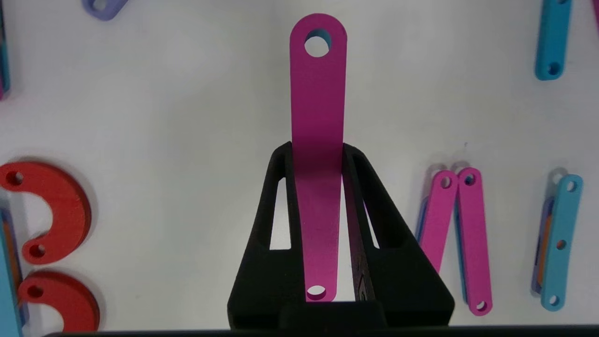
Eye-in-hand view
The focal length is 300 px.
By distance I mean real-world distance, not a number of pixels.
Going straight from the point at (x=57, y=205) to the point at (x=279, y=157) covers eighteen centimetres.
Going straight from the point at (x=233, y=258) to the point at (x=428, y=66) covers twenty centimetres.
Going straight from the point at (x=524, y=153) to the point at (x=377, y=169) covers thirteen centimetres.
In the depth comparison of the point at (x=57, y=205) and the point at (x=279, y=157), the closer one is the point at (x=279, y=157).
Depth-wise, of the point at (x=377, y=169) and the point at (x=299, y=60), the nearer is the point at (x=299, y=60).
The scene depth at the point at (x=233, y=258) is twenty-three centimetres.
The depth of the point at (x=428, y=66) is twenty-two centimetres.
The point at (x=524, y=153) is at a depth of twenty-four centimetres.
